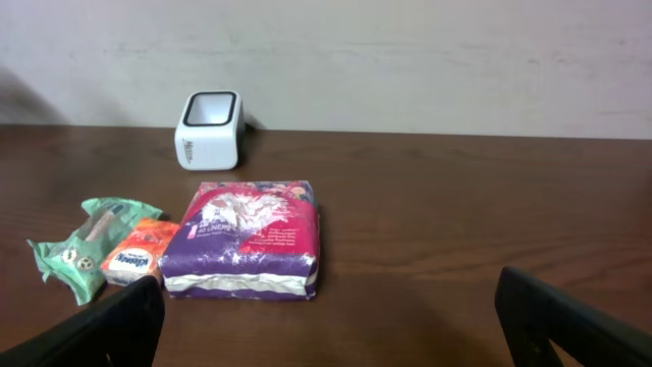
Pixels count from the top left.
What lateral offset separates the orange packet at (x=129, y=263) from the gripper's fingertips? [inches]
6.7 in to the left or so.
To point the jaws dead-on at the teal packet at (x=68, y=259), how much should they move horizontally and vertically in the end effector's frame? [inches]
Move 8.8 in to the left and 4.3 in down.
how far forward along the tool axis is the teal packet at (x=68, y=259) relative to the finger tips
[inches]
Something like 6.3 in.
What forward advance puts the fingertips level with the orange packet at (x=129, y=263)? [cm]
It's 15.8 cm.
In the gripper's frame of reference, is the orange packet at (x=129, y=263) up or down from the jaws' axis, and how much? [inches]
Move the gripper 4.4 in down.
